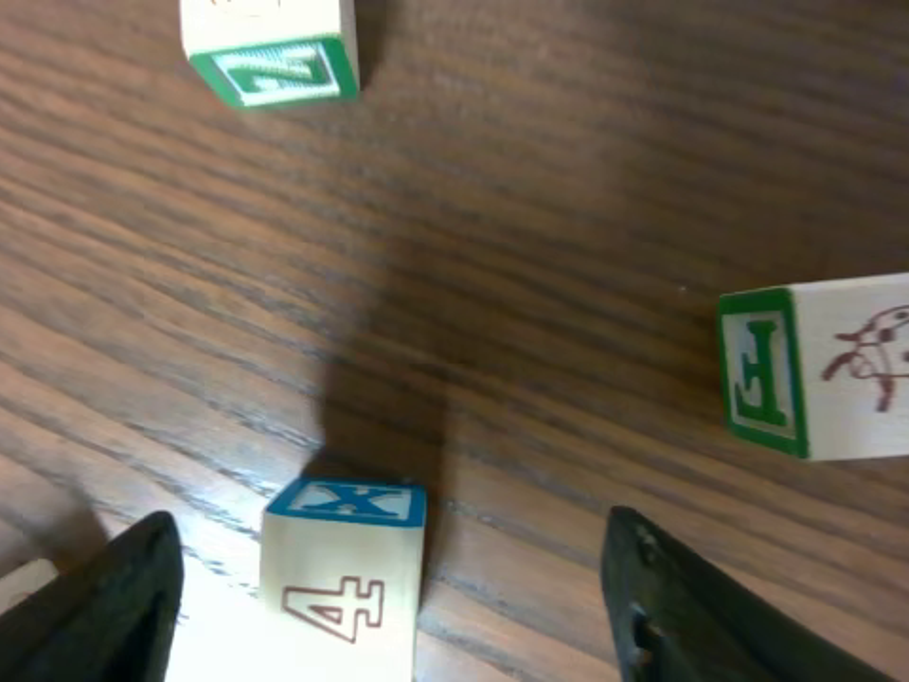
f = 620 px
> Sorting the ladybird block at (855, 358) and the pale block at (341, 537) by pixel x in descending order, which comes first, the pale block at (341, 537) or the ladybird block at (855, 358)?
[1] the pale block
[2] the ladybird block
2
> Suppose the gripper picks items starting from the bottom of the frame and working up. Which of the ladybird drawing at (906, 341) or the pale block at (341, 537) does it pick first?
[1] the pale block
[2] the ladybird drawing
1
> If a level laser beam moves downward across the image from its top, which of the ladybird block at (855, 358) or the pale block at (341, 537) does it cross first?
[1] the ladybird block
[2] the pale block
1
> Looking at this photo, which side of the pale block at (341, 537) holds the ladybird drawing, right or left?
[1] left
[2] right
2
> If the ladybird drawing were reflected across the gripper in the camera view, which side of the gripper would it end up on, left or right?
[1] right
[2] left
2
